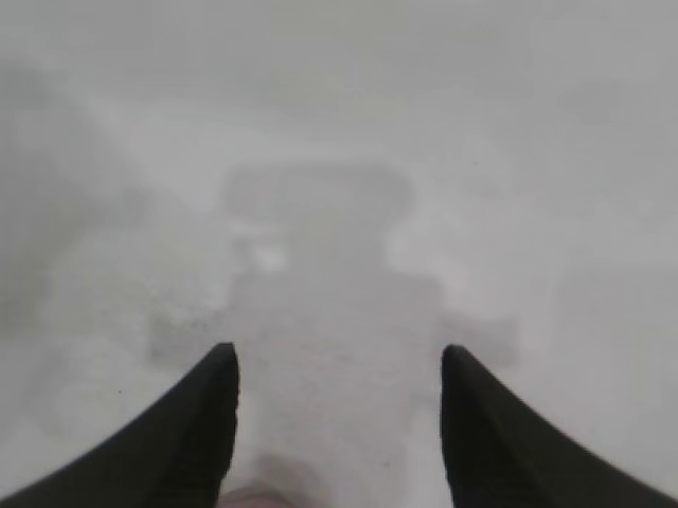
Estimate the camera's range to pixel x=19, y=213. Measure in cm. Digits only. 25.5
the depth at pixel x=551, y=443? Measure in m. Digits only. 0.082
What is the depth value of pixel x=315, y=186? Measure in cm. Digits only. 26.0
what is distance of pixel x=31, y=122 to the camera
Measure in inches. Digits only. 10.1
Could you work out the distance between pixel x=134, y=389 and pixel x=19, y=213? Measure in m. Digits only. 0.098
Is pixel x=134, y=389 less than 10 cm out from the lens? no
